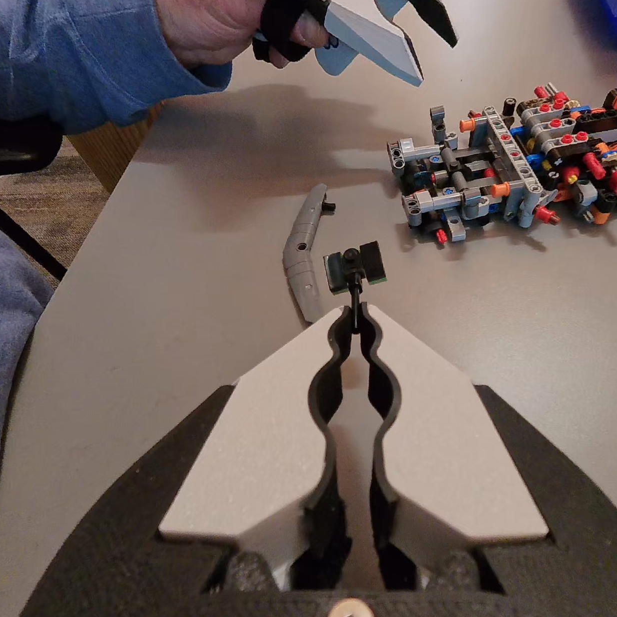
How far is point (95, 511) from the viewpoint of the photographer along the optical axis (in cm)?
6.9

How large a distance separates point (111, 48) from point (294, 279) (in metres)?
0.218

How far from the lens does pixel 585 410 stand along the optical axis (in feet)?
0.532

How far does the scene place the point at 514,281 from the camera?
211 millimetres

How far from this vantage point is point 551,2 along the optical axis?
0.387 m

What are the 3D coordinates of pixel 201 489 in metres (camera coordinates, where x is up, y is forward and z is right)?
(-0.032, 0.070, -0.018)

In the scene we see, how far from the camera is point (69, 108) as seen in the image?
0.353 metres

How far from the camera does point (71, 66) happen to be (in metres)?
0.325

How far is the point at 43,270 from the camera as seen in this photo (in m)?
1.273

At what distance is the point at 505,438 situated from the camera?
7.4 centimetres

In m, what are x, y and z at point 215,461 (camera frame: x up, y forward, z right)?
(-0.029, 0.076, -0.017)

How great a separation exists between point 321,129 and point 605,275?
0.760 feet

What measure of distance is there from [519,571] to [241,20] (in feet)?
1.075

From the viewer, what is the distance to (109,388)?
225 mm

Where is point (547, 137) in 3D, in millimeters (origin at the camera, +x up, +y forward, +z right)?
(95, 223, 136)

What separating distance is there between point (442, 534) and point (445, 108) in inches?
13.08
